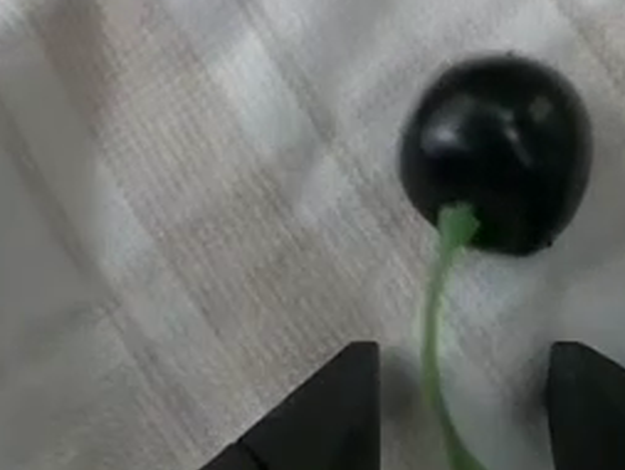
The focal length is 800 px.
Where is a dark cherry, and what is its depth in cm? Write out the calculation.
Position in the image: (492, 152)
Edge pixels: (419, 104), (581, 199)
Size in pixels = sqrt((581 - 419)^2 + (199 - 104)^2) = 188 px
Actual size ≈ 2.3 cm
Distance = focal length * actual size / size in pixels = 800 * 2.3 / 188 = 9.8 cm
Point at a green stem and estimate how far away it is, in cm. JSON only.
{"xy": [433, 352], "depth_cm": 10.6}
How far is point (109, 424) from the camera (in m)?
0.106
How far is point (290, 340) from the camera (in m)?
0.110
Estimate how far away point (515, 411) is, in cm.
10.8
